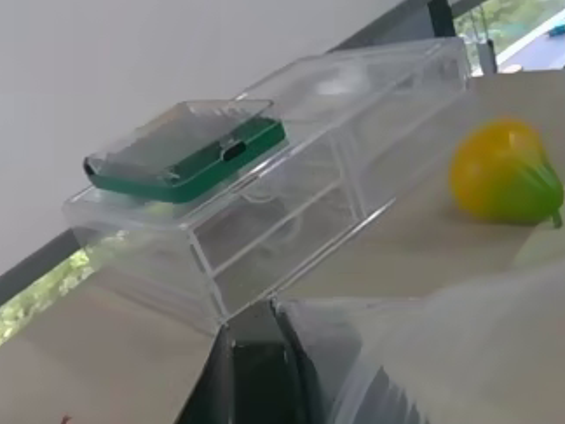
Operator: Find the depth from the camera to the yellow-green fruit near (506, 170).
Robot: The camera is 45.4 cm from the yellow-green fruit near (506, 170).
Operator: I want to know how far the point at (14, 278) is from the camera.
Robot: Roughly 75.1 cm from the viewpoint.
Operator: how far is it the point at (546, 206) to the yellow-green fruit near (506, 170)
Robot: Roughly 3.4 cm.
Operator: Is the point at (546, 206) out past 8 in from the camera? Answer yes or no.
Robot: yes
